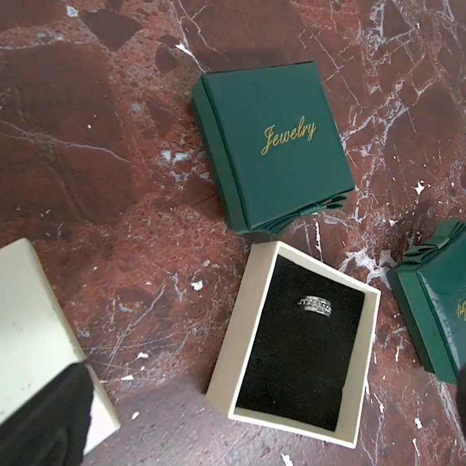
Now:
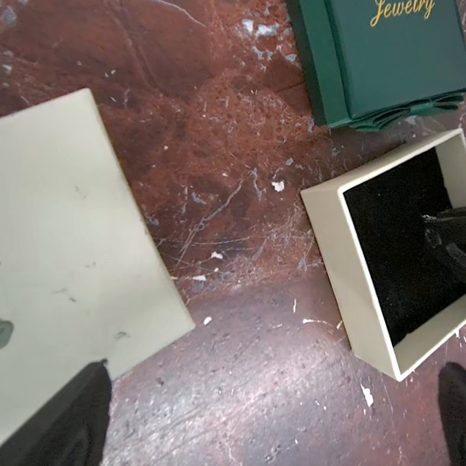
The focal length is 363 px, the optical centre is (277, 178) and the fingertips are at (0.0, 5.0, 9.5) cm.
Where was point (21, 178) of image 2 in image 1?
out of view
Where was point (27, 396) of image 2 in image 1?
out of view
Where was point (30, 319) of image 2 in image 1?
out of view
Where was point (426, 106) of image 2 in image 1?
[315, 209]
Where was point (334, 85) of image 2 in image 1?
[235, 204]
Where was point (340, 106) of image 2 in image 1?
[240, 220]
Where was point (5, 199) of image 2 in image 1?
out of view
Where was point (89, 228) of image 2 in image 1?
[24, 355]
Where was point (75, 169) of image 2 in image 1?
[12, 307]
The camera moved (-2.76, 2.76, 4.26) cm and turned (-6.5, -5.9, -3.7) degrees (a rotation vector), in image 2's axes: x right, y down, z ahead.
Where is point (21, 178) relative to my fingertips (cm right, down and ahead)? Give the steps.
In image 1: out of view, so can't triangulate
Estimated depth ≈ 11.2 cm
Right of the camera = (x - centre x) * depth / focal length = (21 - 277) * 11.2 / 363 = -7.9 cm
Down from the camera = (y - centre y) * depth / focal length = (178 - 178) * 11.2 / 363 = 0.0 cm
From the fingertips = (right, down, depth) - fingertips = (-7.9, 0.0, 11.2) - (0.0, 5.0, 9.5) = (-7.9, -5.0, 1.7) cm
Between the fingers? no
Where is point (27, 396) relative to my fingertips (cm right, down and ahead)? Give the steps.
In image 1: out of view, so can't triangulate
Estimated depth ≈ 10.8 cm
Right of the camera ≈ -7.5 cm
Down from the camera ≈ 6.1 cm
From the fingertips = (right, down, depth) - fingertips = (-7.5, 6.1, 10.8) - (0.0, 5.0, 9.5) = (-7.5, 1.1, 1.3) cm
Between the fingers? no
